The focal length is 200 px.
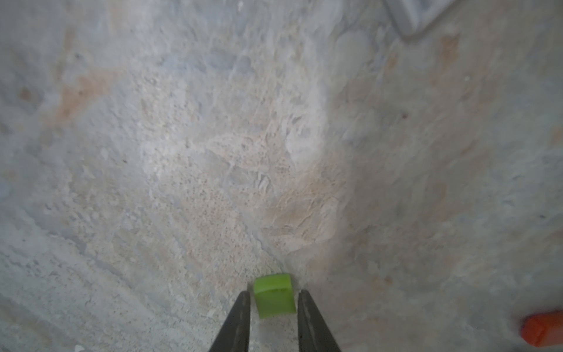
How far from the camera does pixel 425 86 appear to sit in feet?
0.24

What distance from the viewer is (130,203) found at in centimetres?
8.4

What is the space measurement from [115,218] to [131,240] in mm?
12

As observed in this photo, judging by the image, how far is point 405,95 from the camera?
73 millimetres

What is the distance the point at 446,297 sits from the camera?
0.11m

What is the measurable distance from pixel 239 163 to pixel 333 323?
10.0cm

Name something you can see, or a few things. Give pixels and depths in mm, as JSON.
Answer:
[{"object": "green cap", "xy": [274, 299], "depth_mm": 92}]

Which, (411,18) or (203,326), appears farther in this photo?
(203,326)

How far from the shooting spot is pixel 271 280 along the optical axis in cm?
9.4

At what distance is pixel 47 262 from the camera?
3.62 inches

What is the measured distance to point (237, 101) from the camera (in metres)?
0.07

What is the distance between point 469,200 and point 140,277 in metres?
0.16

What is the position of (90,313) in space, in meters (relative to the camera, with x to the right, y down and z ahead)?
(-0.096, 0.062, 0.104)

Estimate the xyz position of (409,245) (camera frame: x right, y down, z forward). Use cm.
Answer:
(6.7, 2.7, 9.7)

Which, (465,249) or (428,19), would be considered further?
(465,249)

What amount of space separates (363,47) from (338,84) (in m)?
0.01

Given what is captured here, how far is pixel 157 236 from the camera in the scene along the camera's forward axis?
0.09m
